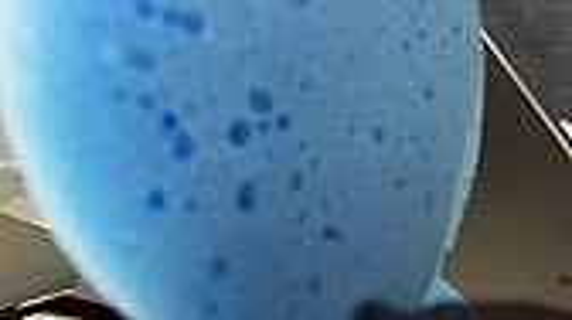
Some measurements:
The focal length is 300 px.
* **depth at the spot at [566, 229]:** 21.0 cm.
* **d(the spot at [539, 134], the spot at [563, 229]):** 7.3 cm.
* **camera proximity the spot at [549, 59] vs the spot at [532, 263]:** The spot at [532, 263].
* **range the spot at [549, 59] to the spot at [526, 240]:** 32.6 cm.
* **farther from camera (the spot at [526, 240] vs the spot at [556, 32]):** The spot at [556, 32].
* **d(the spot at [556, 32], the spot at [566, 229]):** 32.9 cm.
